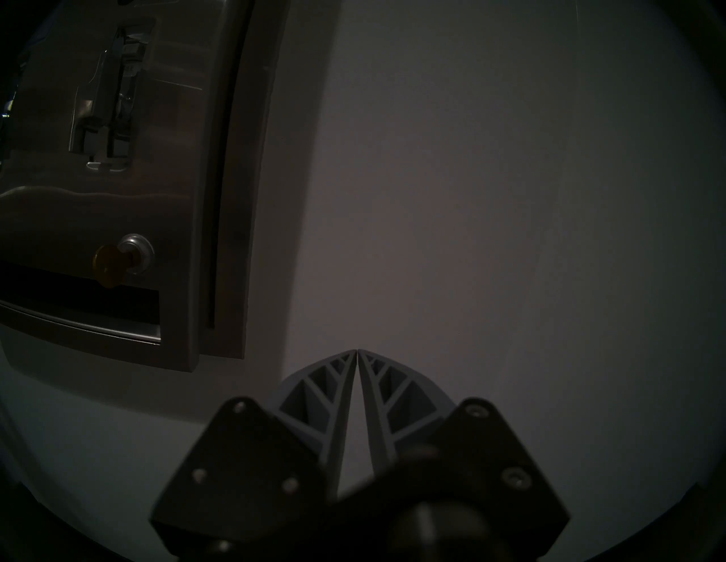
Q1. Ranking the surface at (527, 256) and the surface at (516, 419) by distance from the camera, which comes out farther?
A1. the surface at (516, 419)

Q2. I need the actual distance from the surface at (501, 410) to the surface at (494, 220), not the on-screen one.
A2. roughly 7.6in

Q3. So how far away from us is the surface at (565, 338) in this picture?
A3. roughly 10.1in

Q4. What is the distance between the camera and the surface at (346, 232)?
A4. roughly 8.4in

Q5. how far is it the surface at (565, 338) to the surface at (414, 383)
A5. roughly 10.1in

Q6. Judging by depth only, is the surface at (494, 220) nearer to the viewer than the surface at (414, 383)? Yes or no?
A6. no

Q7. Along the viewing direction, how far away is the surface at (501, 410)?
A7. roughly 10.5in

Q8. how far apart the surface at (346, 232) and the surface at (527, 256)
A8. roughly 6.4in

